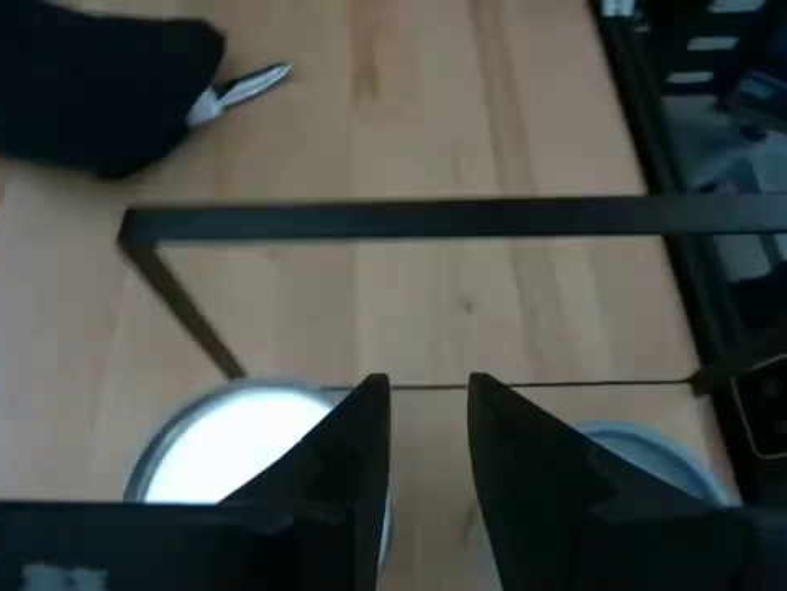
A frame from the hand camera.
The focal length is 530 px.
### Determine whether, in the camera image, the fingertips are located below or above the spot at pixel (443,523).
In the camera image, the fingertips are above the spot at pixel (443,523).

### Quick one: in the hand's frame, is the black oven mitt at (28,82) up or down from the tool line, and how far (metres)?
The gripper's vertical error to the black oven mitt at (28,82), expressed in its own frame, is 0.073m up.

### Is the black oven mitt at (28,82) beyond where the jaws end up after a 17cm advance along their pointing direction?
yes

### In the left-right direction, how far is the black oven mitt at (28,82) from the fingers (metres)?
The side offset from the fingertips to the black oven mitt at (28,82) works out to 0.254m left.

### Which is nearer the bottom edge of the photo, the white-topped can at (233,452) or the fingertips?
The white-topped can at (233,452) is closer to the bottom edge than the fingertips.

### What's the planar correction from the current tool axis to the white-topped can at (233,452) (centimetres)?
The sideways and vertical offset from the gripper's axis to the white-topped can at (233,452) is 4.7cm left and 2.8cm down.

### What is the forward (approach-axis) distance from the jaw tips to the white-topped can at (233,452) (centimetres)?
The gripper's remaining advance to be level with the white-topped can at (233,452) is 1.9cm.

